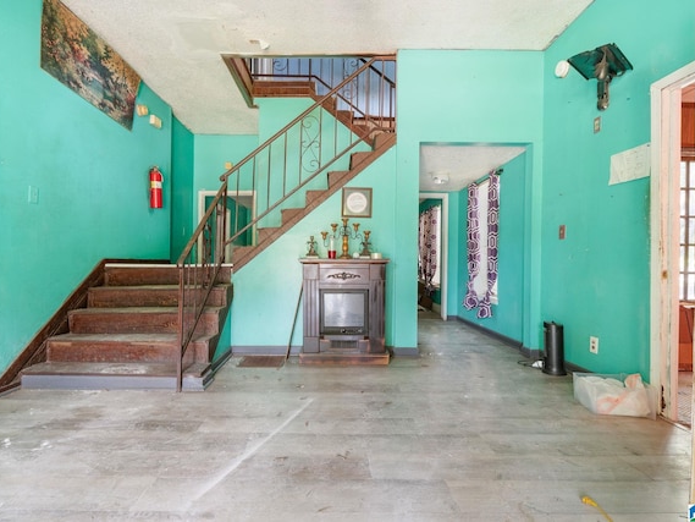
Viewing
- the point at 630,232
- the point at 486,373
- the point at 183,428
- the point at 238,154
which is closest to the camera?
the point at 183,428

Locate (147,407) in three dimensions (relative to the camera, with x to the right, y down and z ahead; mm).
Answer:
(-1421, 1042, 2302)

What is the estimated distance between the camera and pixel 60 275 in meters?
3.07

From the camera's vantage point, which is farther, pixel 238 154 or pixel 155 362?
pixel 238 154

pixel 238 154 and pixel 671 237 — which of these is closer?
pixel 671 237

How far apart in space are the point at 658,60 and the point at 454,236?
3.89 meters

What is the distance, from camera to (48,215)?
9.55 feet

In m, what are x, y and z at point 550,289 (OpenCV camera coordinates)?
(2.12, 0.29, 3.44)

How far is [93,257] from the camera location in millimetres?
3497

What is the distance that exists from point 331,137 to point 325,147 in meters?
0.17

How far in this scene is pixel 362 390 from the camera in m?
2.67

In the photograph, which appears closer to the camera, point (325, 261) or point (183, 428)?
point (183, 428)

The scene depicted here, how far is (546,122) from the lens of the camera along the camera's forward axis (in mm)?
3569

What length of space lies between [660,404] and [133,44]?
18.7ft

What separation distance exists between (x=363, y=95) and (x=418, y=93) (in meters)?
2.78

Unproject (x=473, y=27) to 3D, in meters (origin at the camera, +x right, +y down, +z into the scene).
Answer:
(1.25, -2.32, 3.26)

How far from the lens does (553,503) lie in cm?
143

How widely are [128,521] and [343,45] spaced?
4.22m

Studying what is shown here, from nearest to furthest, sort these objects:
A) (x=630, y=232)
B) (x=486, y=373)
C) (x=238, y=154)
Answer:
(x=630, y=232), (x=486, y=373), (x=238, y=154)

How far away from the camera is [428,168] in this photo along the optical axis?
15.2 feet

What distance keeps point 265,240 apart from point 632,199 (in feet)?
10.9

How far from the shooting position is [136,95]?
412 cm

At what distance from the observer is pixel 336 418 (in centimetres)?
217
